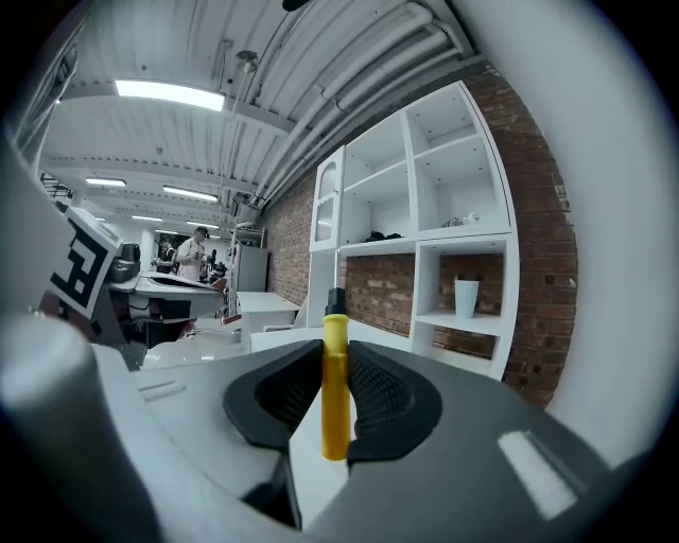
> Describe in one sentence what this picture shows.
A gripper with black fingers holds a yellow and black object upright in a large room with white shelves, a brick wall and a person in the background.
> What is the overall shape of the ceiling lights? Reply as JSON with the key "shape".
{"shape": "rectangular"}
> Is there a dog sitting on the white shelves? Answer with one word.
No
> I'd like the distance from the camera to the yellow handle at (334, 388). (Unit: cm)
9.6
> What's the distance to the spot at (302, 223) from the camera position (cm)?
190.2
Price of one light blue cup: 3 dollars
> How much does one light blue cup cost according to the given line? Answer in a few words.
3 dollars
> Where along the depth axis is the spot at (473, 323), counting from the camera (cm)?
38.0
